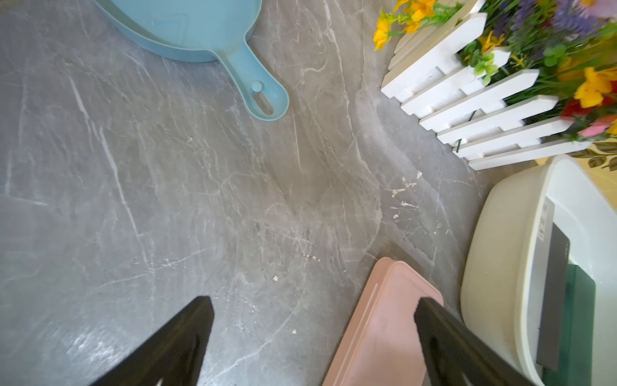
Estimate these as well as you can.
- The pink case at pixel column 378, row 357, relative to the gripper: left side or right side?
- right
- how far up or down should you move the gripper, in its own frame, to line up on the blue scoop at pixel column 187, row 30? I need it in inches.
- up: 4.7 inches
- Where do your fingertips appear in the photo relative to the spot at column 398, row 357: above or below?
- above
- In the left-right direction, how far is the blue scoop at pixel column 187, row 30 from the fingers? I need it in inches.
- left: 4.5 inches
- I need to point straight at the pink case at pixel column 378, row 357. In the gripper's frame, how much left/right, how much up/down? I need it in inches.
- right: 2.6 inches, down: 5.7 inches
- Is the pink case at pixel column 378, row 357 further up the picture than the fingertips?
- no
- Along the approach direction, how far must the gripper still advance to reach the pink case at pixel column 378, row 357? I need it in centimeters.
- 5.5 centimeters
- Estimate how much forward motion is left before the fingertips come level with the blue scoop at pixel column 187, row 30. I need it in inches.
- 6.9 inches
